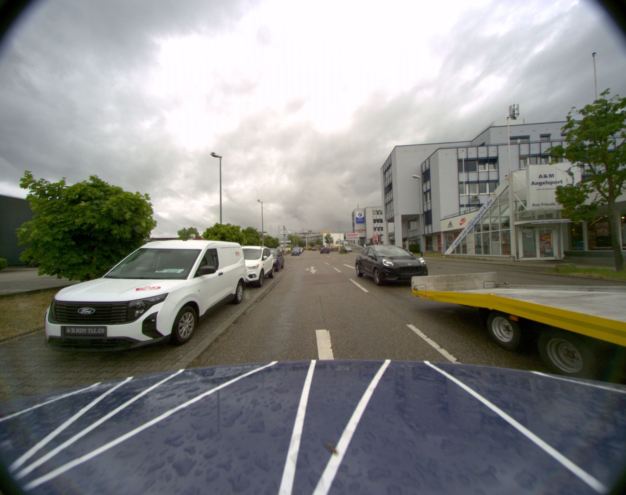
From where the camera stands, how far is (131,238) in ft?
19.8

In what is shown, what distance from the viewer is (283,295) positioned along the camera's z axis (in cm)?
787

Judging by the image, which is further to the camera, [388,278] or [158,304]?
[388,278]

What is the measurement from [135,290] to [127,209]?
3.38m

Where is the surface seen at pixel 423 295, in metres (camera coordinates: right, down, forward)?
(2.63, 1.10, 5.28)

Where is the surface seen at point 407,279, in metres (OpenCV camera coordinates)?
(3.13, 0.98, 7.41)

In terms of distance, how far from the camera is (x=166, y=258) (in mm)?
4318

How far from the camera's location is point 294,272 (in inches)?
592

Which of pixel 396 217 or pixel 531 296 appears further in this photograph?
pixel 396 217

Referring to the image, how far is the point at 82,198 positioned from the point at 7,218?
73.9 ft

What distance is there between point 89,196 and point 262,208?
76.6 feet

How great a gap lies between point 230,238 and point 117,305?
33.4ft

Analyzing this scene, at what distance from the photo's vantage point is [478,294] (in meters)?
5.39

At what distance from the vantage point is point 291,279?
1178 centimetres

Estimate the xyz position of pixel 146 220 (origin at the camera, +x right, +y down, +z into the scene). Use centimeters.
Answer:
(-477, -84, 627)

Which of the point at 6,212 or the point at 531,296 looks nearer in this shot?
the point at 531,296

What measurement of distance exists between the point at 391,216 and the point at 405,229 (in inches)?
230

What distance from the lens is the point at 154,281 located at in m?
4.11

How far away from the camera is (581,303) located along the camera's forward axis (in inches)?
142

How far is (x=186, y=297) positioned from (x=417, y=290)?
195 inches

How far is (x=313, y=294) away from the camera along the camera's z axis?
7828 millimetres

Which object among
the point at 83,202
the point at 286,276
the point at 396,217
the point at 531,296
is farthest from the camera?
the point at 396,217

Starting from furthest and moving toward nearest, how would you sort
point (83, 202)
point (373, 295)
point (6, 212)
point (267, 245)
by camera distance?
point (267, 245) > point (6, 212) > point (373, 295) > point (83, 202)
